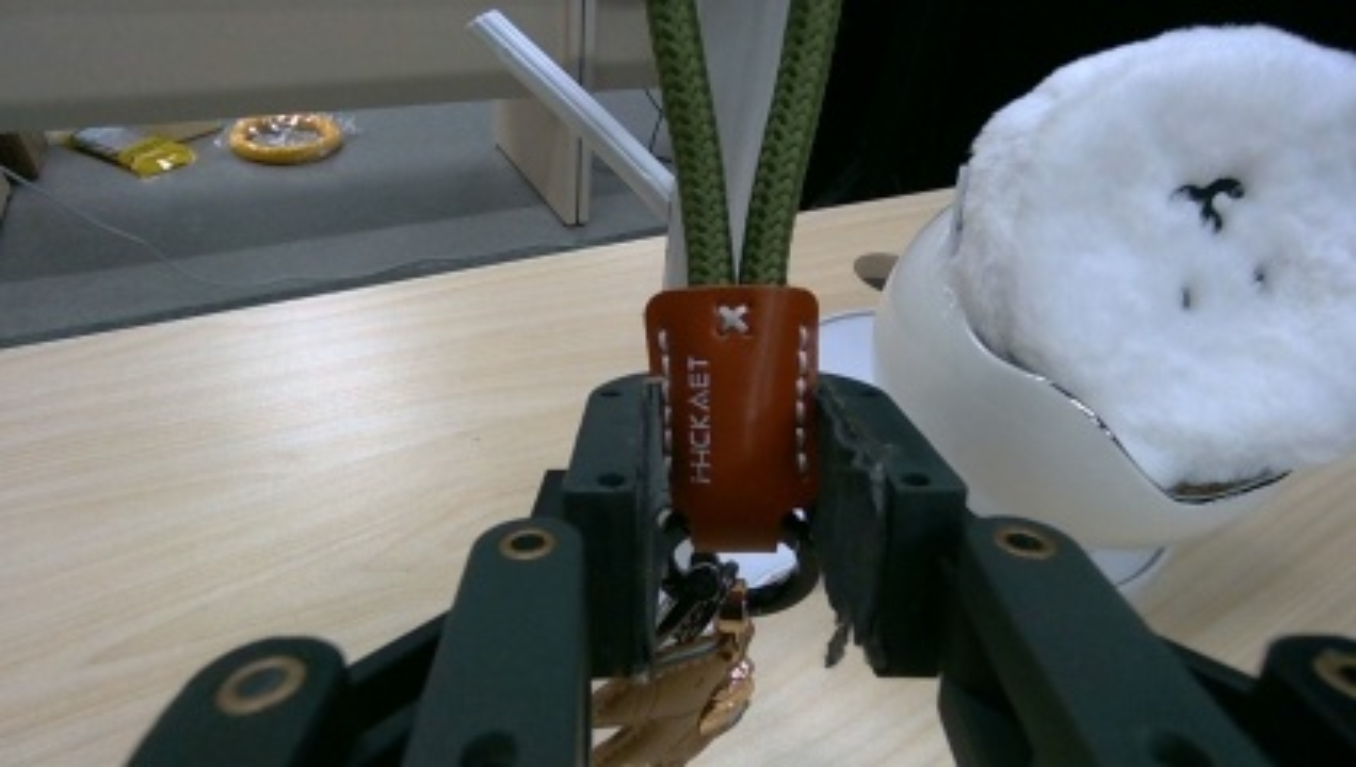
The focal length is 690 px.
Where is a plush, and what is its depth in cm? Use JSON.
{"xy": [1149, 263], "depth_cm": 19.1}
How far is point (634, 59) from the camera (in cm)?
143.9
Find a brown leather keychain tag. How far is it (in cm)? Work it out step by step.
Position in the image: (730, 333)
Edges: (732, 286), (732, 551)
Apparent size = 551 − 286 = 265 px
Real size ≈ 3.7 cm
Depth = focal length × real size / apparent size = 690 × 3.7 / 265 = 9.6 cm
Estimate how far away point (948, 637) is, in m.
0.07
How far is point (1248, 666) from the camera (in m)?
0.23
